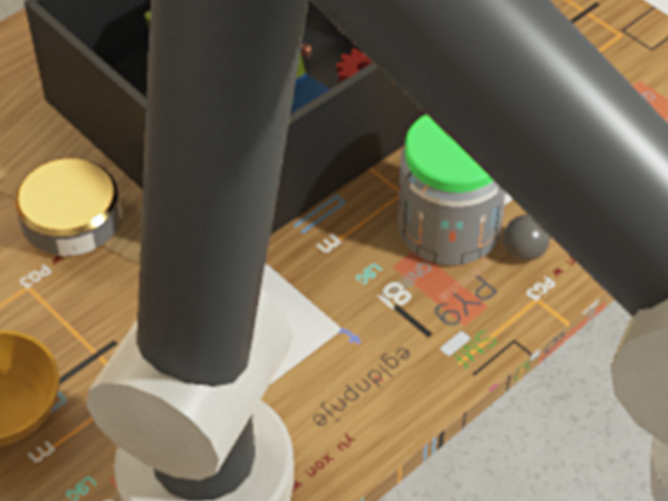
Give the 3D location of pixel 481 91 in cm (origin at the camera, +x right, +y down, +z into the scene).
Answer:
(6.4, -6.9, 64.8)

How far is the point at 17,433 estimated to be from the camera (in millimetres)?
1127

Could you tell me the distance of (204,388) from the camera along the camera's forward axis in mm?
972

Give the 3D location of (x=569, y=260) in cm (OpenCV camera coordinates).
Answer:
(20.0, 0.8, 127.3)

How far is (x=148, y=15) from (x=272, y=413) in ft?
1.31

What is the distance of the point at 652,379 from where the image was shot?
0.69 metres

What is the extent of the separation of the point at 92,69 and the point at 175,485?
374 millimetres

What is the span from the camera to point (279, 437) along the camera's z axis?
44.27 inches

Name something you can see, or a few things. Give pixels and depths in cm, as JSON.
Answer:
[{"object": "ball", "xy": [524, 238], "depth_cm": 124.3}, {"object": "can", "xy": [69, 208], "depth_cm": 126.4}]

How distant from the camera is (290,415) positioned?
3.863ft

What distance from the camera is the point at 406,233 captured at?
1.26m

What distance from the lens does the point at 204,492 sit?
1.08 m

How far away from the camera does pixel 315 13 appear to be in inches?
57.48
